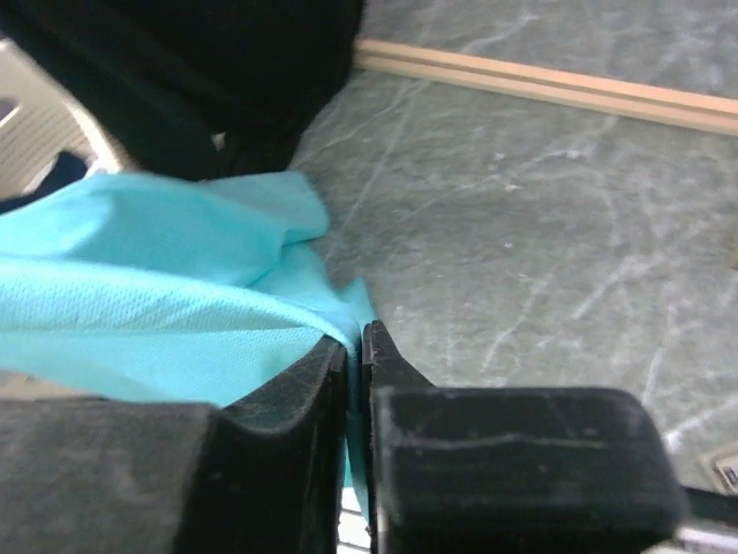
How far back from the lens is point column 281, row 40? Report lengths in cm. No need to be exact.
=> 49 cm
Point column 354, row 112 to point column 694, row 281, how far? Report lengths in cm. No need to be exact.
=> 43 cm
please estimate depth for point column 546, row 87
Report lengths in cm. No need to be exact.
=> 50 cm
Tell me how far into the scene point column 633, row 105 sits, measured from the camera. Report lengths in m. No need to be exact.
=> 0.47 m
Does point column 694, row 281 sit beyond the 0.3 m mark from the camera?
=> yep
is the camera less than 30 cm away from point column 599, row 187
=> nope
